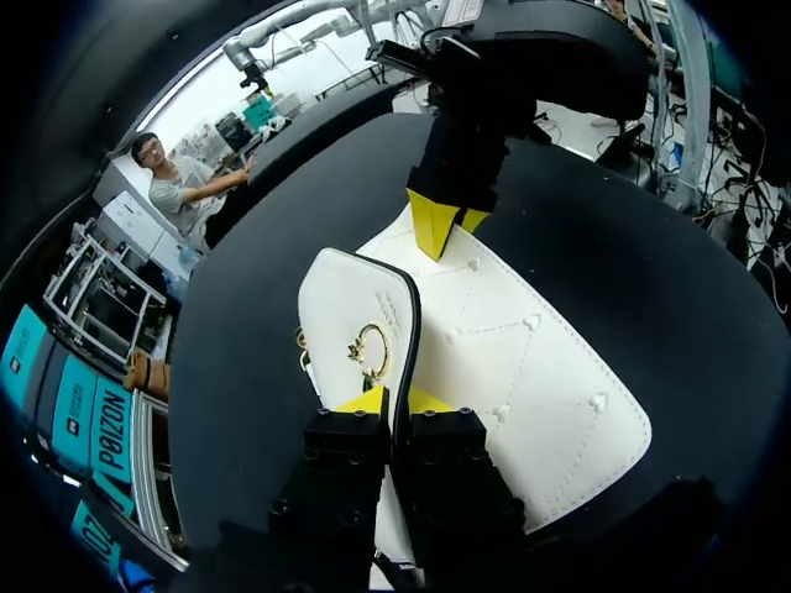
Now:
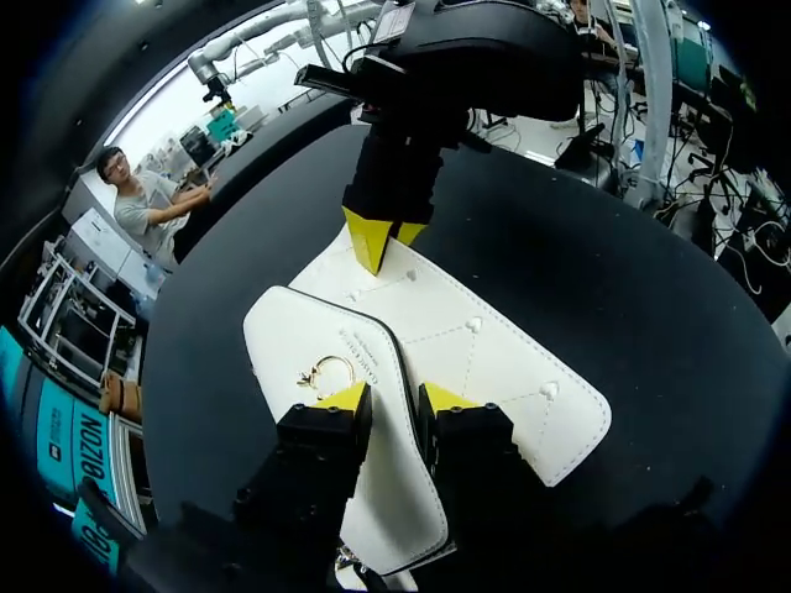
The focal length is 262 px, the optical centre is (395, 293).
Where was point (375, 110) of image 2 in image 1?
[444, 94]
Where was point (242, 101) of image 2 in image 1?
[279, 88]
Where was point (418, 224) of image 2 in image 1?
[482, 212]
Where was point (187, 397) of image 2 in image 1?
[219, 377]
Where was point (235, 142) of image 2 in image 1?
[273, 128]
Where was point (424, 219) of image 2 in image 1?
[489, 207]
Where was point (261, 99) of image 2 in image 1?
[298, 87]
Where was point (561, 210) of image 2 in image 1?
[614, 210]
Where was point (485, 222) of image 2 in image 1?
[541, 216]
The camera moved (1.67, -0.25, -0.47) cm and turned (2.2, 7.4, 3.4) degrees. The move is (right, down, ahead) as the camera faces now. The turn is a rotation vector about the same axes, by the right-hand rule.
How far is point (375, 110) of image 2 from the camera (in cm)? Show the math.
In image 1: (444, 94)
Lens distortion: too large to triangulate
Estimated depth ~ 11.5 cm
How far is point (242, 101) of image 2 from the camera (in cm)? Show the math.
In image 1: (279, 88)
Lens distortion: too large to triangulate
Estimated depth ~ 292.0 cm
